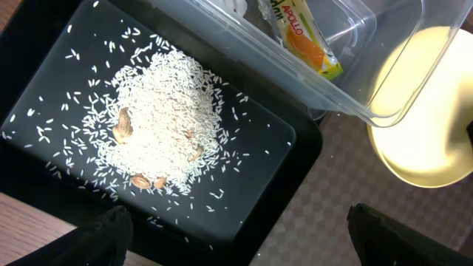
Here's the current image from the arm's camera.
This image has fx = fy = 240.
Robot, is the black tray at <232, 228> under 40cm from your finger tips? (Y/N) Y
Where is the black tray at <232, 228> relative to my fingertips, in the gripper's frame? left by 0.6cm; down by 14.0cm; forward by 12.2cm
